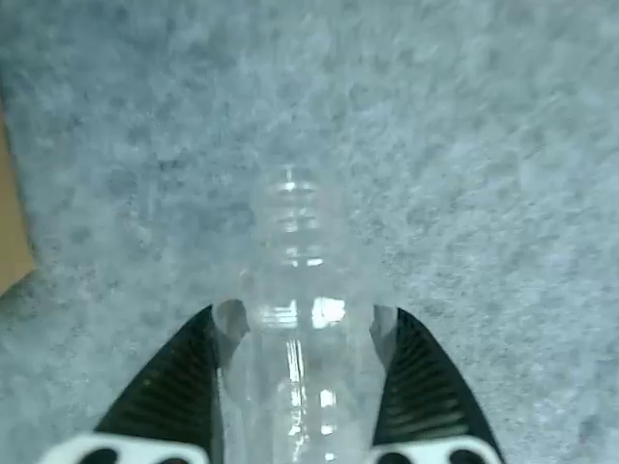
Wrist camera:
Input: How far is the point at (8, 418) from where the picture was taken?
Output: 183 millimeters
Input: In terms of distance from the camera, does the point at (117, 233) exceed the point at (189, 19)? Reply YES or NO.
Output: YES
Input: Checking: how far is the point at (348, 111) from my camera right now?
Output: 130 millimeters
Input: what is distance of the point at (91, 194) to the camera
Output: 142 millimeters
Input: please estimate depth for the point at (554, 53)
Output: 122 millimeters
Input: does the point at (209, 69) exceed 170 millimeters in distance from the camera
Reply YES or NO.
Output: NO
